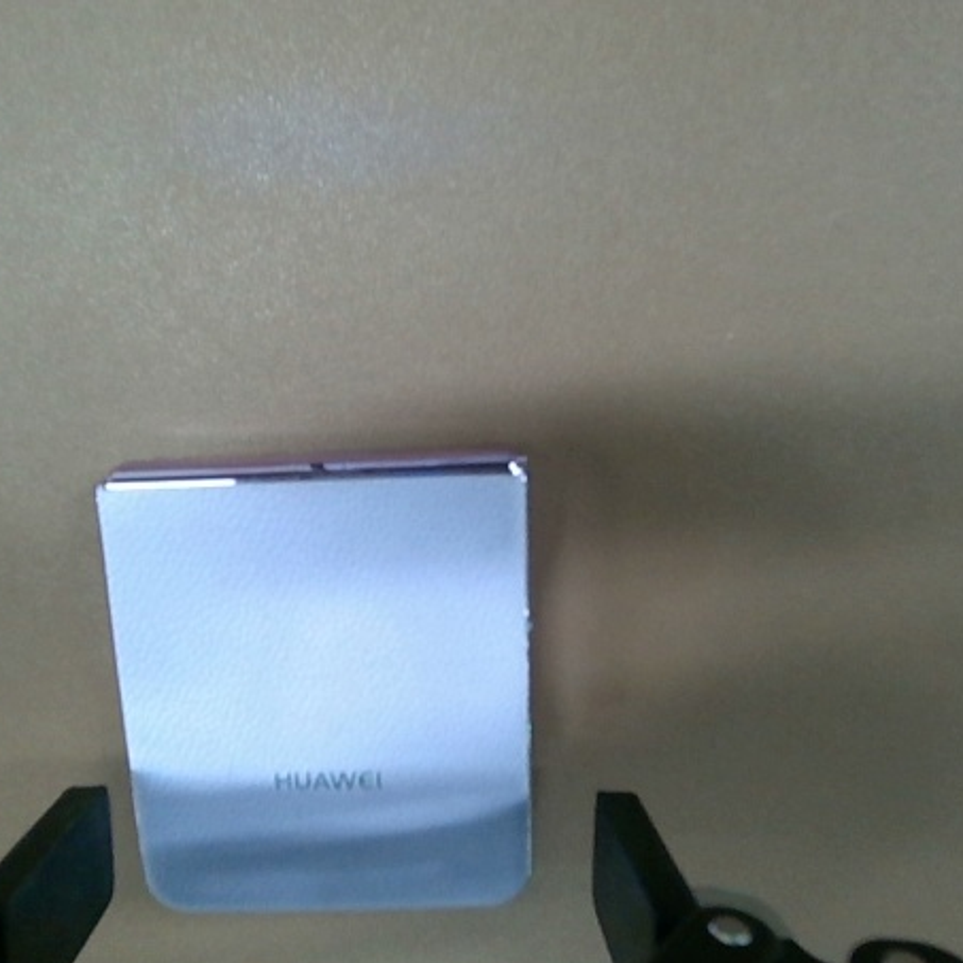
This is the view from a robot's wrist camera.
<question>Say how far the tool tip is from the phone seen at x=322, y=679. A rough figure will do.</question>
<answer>4 cm</answer>
